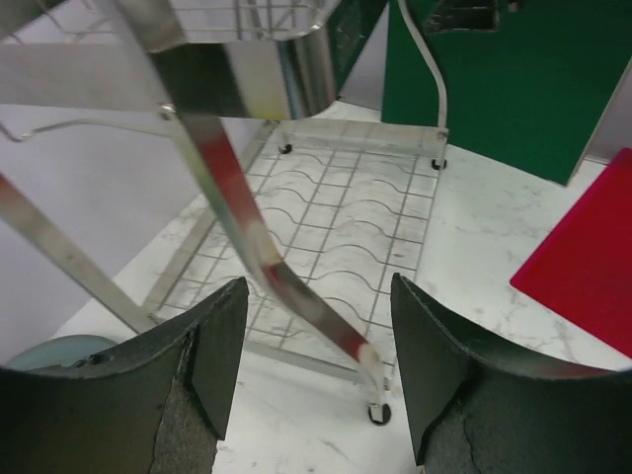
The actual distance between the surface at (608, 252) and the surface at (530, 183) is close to 5.5in.
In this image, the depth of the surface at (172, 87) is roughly 5.2in.
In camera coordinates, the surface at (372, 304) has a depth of 18.5in.
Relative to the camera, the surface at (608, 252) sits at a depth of 18.2in.
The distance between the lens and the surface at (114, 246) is 21.4in.
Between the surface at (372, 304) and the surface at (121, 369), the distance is 16.5in.
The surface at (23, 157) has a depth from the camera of 16.1in.
